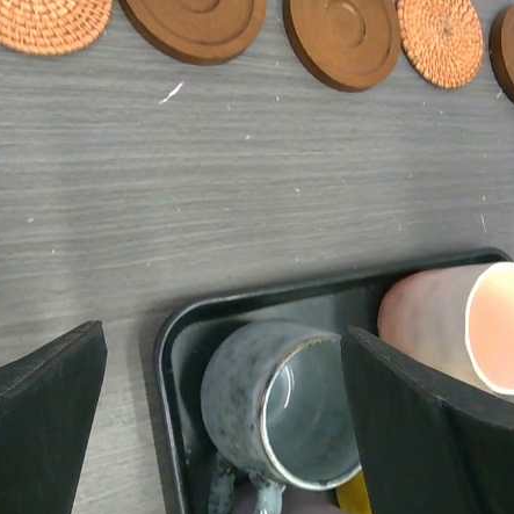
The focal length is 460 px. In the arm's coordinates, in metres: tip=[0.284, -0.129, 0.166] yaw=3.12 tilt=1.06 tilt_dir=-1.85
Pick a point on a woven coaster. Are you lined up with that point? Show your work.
Woven coaster: at (46, 28)
Going straight down, the gripper lands at: (126, 334)
Error right in the picture ≈ -0.058 m
Error up in the picture ≈ 0.183 m
Picture right, in the arm's axes = (cos(yaw), sin(yaw)) = (cos(3.12), sin(3.12)) = (-1.000, 0.022)
Picture up, in the arm's axes = (-sin(yaw), cos(yaw)) = (-0.022, -1.000)
Move = error right × picture right + error up × picture up = -0.058 × (-1.000, 0.022) + 0.183 × (-0.022, -1.000) = (0.054, -0.184) m
New position = tip + move = (0.284, -0.129) + (0.054, -0.184) = (0.338, -0.313) m
Length of the move = √(0.054² + (-0.184)²) = 0.192 m
Lined up (within 0.02 m)? 0.192 ≥ 0.02, so no
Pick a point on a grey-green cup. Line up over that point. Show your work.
Grey-green cup: at (302, 403)
Going straight down, the gripper lands at: (126, 334)
Error right in the picture ≈ 0.117 m
Error up in the picture ≈ -0.045 m
Picture right, in the arm's axes = (cos(yaw), sin(yaw)) = (cos(3.12), sin(3.12)) = (-1.000, 0.022)
Picture up, in the arm's axes = (-sin(yaw), cos(yaw)) = (-0.022, -1.000)
Move = error right × picture right + error up × picture up = 0.117 × (-1.000, 0.022) + (-0.045) × (-0.022, -1.000) = (-0.116, 0.048) m
New position = tip + move = (0.284, -0.129) + (-0.116, 0.048) = (0.168, -0.081) m
Length of the move = √((-0.116)² + 0.048²) = 0.126 m
Lined up already (within 0.02 m)? 0.126 ≥ 0.02, so no
